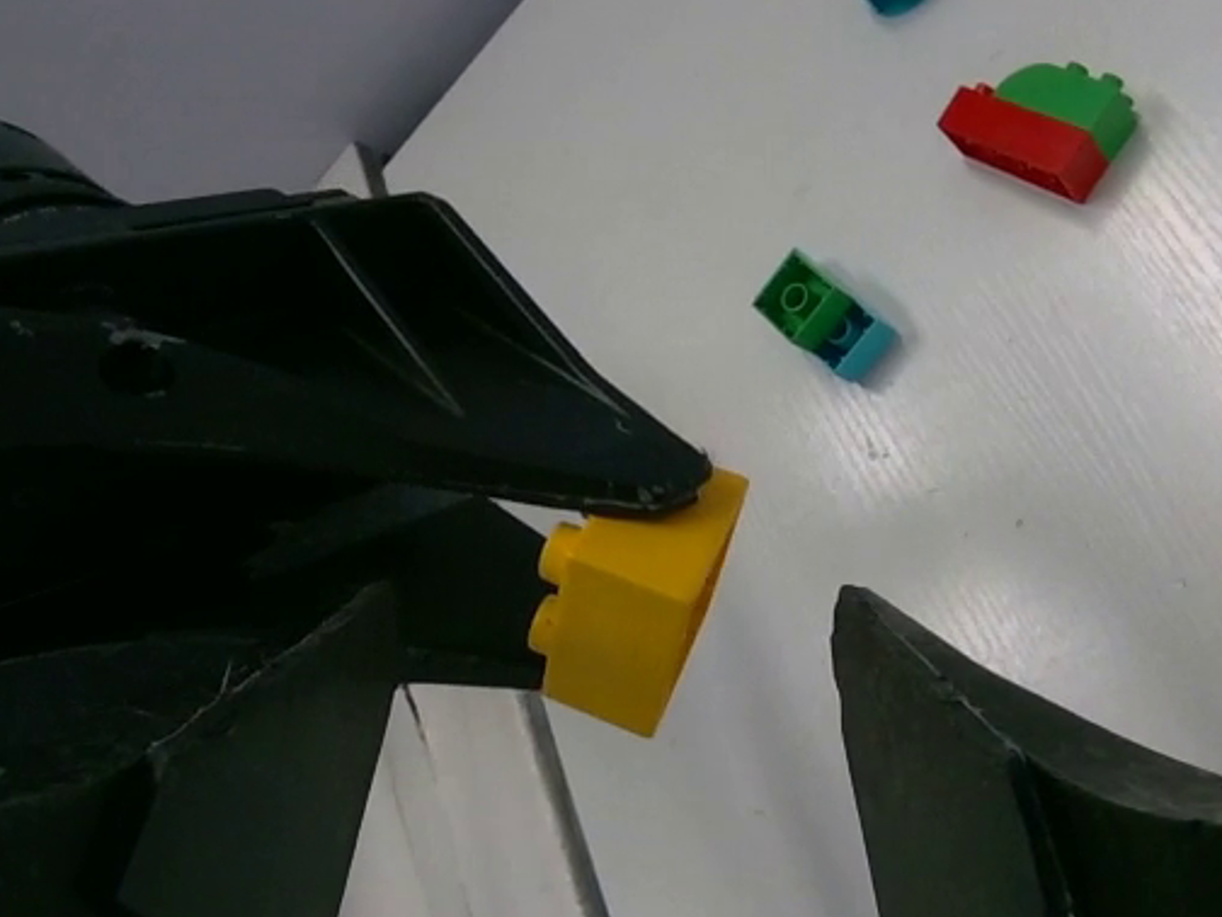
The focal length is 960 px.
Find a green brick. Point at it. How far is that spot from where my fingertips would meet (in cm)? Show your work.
Where the fingertips would meet: at (613, 604), depth ≈ 14.9 cm
Green brick: at (1060, 90), depth ≈ 37.5 cm
Ahead = object depth - fingertip depth = 37.5 - 14.9 = 22.6 cm
Right of the fingertips ≈ 16.9 cm
Down from the fingertips ≈ -17.5 cm
Straight-line distance = √(ahead² + right² + down²) = √(22.6² + 16.9² + (-17.5)²) = 33.2 cm
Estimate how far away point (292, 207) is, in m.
0.160
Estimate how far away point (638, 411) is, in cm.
14.9
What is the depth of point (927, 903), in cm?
9.6
